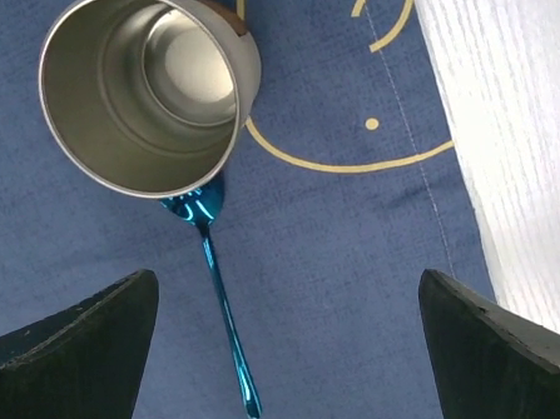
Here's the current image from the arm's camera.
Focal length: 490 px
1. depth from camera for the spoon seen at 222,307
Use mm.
around 313 mm
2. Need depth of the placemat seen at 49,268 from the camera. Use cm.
around 31.9 cm
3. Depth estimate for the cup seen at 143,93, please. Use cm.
around 25.4 cm
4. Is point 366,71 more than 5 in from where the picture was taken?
yes
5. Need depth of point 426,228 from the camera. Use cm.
around 27.4 cm
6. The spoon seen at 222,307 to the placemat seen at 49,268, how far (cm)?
around 11.4 cm
